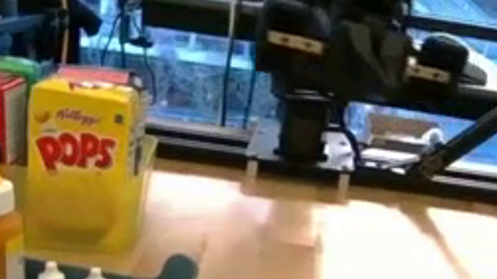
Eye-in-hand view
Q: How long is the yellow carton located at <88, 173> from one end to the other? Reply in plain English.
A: 131 millimeters.
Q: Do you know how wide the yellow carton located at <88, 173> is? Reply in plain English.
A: 85 millimeters or so.
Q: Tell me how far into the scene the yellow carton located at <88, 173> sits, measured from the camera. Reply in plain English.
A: The camera is 491 millimeters from the yellow carton located at <88, 173>.
